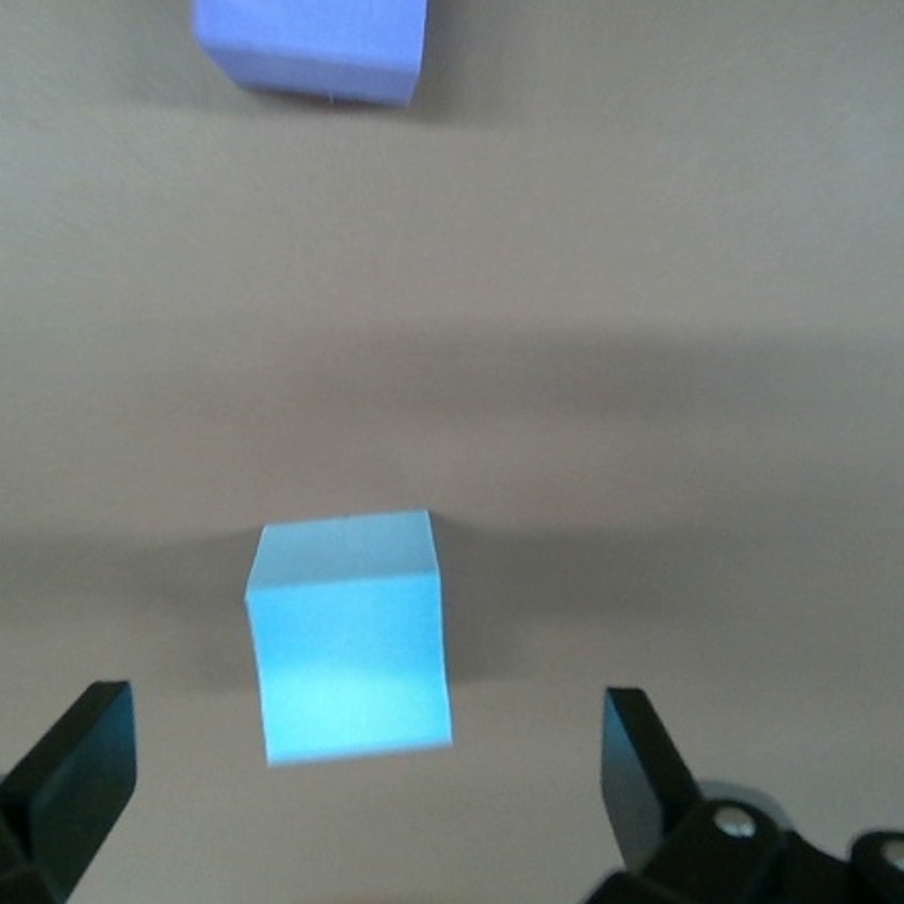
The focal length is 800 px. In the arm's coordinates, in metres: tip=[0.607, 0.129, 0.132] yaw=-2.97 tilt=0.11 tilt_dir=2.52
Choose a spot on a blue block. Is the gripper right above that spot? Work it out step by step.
Blue block: pixel (351, 629)
Where the gripper would land: (367, 503)
Gap right in the image ≈ -0.006 m
Gap up in the image ≈ -0.022 m
Image right, in the arm's axes = (cos(yaw), sin(yaw)) = (cos(-2.97), sin(-2.97)) = (-0.985, -0.171)
Image up, in the arm's axes = (-sin(yaw), cos(yaw)) = (0.171, -0.985)
Move = gap right * image right + gap up * image up = -0.006 * (-0.985, -0.171) + (-0.022) * (0.171, -0.985) = (0.002, 0.023) m
Target = tip + move = (0.607, 0.129) + (0.002, 0.023) = (0.609, 0.152) m
Length of the move = sqrt(0.002^2 + 0.023^2) = 0.023 m
Lined up (within 0.02 m)? 0.023 >= 0.02, so no
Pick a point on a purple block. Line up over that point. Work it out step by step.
Purple block: pixel (314, 5)
Where the gripper would land: (367, 503)
Gap right in the image ≈ -0.010 m
Gap up in the image ≈ 0.156 m
Image right, in the arm's axes = (cos(yaw), sin(yaw)) = (cos(-2.97), sin(-2.97)) = (-0.985, -0.171)
Image up, in the arm's axes = (-sin(yaw), cos(yaw)) = (0.171, -0.985)
Move = gap right * image right + gap up * image up = -0.010 * (-0.985, -0.171) + 0.156 * (0.171, -0.985) = (0.037, -0.152) m
Target = tip + move = (0.607, 0.129) + (0.037, -0.152) = (0.644, -0.023) m
Length of the move = sqrt(0.037^2 + (-0.152)^2) = 0.156 m
Lined up before the move (within 0.02 m)? 0.156 >= 0.02, so no
